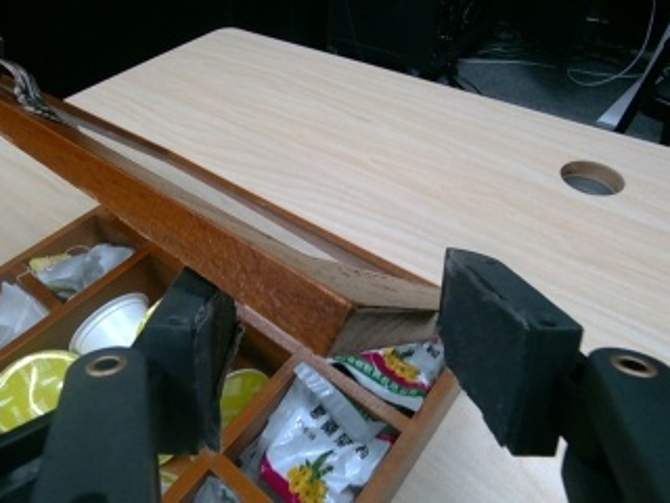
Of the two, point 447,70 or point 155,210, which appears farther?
point 447,70

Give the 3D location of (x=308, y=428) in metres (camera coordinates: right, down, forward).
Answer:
(-0.012, 0.082, 0.210)

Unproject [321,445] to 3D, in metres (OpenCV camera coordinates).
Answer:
(-0.006, 0.087, 0.205)

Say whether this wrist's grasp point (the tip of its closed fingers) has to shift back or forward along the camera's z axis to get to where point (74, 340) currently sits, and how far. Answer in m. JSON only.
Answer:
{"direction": "forward", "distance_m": 0.131}

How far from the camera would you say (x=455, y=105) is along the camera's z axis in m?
0.500

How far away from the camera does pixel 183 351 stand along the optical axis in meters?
0.068

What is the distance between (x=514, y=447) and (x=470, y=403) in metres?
0.202

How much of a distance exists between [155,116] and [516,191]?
380mm

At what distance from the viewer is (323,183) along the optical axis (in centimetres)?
40.7

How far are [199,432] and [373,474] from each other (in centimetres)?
13.2

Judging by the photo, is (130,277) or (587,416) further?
(130,277)

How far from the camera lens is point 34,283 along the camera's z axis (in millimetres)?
261

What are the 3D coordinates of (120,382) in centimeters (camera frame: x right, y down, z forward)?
(-2.9, 1.8, 5.9)

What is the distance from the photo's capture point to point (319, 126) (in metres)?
0.472

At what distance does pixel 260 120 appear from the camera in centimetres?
48.3

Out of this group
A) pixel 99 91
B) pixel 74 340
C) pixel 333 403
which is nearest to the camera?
pixel 333 403

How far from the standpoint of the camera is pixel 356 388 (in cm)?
21.3

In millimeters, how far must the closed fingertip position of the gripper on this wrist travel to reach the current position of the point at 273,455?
131

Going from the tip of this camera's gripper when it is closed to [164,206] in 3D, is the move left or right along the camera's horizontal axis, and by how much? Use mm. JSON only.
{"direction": "left", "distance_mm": 31}

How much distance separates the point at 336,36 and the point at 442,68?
1.383ft

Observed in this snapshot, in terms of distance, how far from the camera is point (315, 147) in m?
0.446

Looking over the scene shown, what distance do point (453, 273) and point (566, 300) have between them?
26.2 cm

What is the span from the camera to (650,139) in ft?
5.102

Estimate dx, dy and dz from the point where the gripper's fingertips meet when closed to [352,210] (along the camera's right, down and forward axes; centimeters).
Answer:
(1.4, -4.0, 26.9)

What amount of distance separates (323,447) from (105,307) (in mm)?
142

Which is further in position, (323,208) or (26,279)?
(323,208)

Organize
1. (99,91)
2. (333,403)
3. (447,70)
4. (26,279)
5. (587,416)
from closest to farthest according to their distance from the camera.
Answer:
(587,416) < (333,403) < (26,279) < (99,91) < (447,70)
